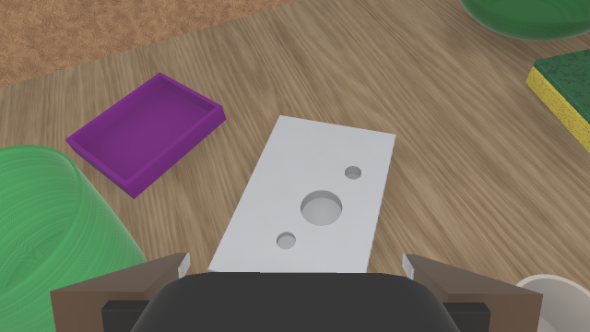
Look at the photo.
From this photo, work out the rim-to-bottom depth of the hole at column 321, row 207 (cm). 1.0
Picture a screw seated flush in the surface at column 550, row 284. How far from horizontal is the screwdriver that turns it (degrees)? 0
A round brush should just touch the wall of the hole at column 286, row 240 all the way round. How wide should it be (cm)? 1.3
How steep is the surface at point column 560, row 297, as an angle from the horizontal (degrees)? 90
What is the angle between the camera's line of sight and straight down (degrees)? 38
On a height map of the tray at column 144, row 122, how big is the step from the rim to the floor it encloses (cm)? 1.4
